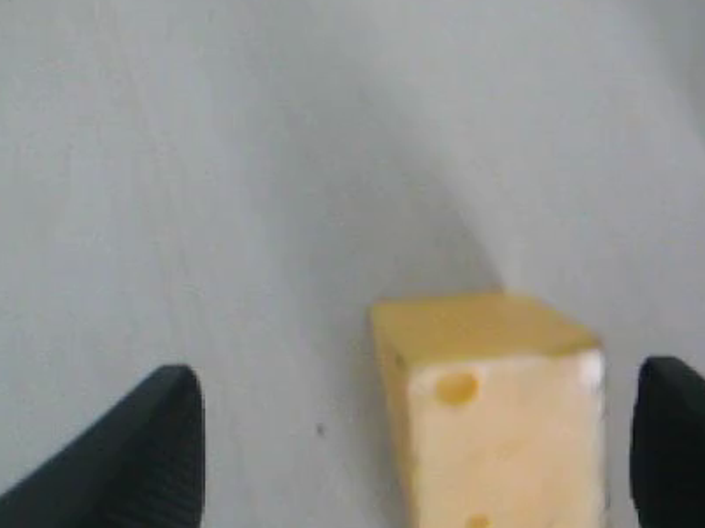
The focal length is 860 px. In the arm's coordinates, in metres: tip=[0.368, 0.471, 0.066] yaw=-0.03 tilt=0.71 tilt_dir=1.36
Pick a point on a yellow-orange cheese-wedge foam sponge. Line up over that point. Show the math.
Yellow-orange cheese-wedge foam sponge: pixel (509, 506)
Spot straight below the gripper: (372, 440)
Error right in the image ≈ 0.018 m
Error up in the image ≈ -0.011 m
Image right, in the arm's axes = (cos(yaw), sin(yaw)) = (cos(-0.03), sin(-0.03)) = (1.000, -0.030)
Image up, in the arm's axes = (-sin(yaw), cos(yaw)) = (0.030, 1.000)
Move = error right * image right + error up * image up = 0.018 * (1.000, -0.030) + (-0.011) * (0.030, 1.000) = (0.018, -0.012) m
Goal = tip + move = (0.368, 0.471) + (0.018, -0.012) = (0.386, 0.459) m
Length of the move = sqrt(0.018^2 + (-0.012)^2) = 0.022 m
Lined up before the move (within 0.02 m)? 0.022 >= 0.02, so no
